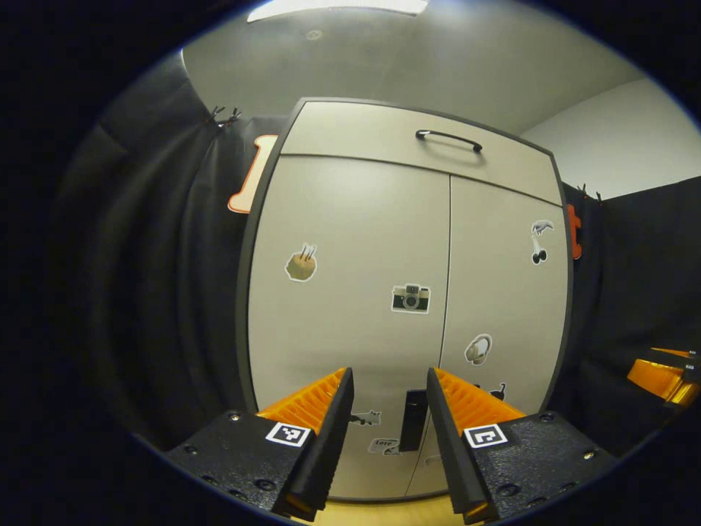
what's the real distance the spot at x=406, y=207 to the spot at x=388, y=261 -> 8.7 centimetres.
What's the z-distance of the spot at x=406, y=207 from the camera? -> 29.4 centimetres.
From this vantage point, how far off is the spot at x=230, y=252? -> 67.3 centimetres.
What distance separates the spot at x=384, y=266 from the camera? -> 28.1 centimetres.
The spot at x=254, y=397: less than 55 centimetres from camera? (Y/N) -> Y.
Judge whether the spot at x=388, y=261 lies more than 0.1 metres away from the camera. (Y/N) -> Y.
